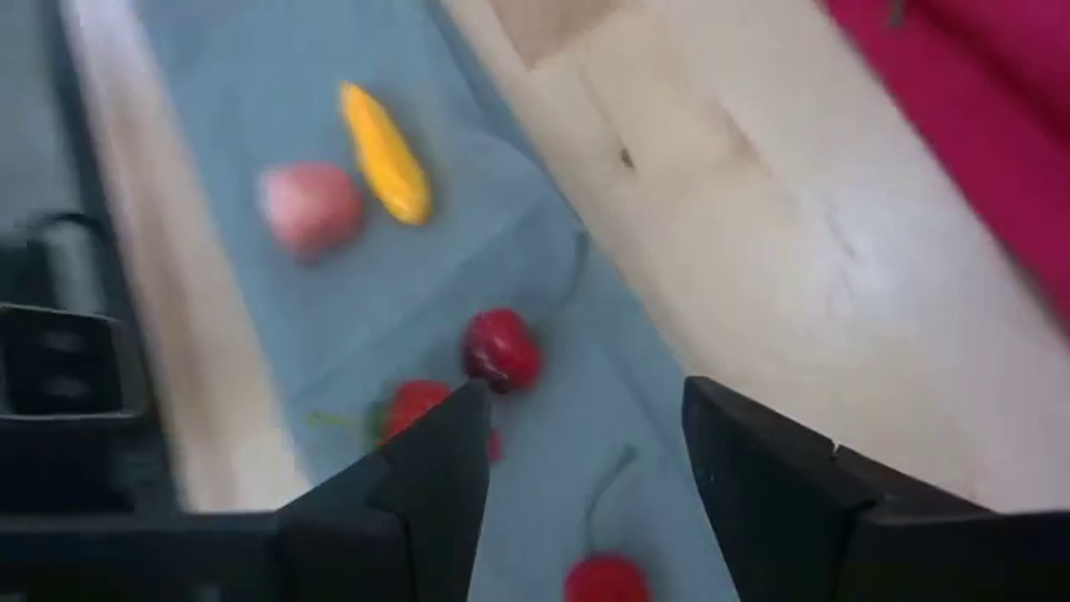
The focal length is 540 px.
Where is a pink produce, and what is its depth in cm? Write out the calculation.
Position in the image: (310, 194)
Opposite edges: (269, 226), (350, 180)
Size in the image = sqrt((350 - 269)^2 + (226 - 180)^2) = 93 px
Actual size ≈ 3.1 cm
Distance = focal length * actual size / size in the image = 540 * 3.1 / 93 = 18.0 cm
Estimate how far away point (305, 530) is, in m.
0.037
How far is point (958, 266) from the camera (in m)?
0.139
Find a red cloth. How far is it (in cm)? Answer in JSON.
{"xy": [978, 114], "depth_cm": 14.1}
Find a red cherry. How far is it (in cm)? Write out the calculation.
Position in the image: (504, 353)
Opposite edges: (502, 308), (502, 392)
Size in the image = 392 - 308 = 84 px
Actual size ≈ 2.4 cm
Distance = focal length * actual size / size in the image = 540 * 2.4 / 84 = 15.4 cm
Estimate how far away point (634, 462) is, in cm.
14.5
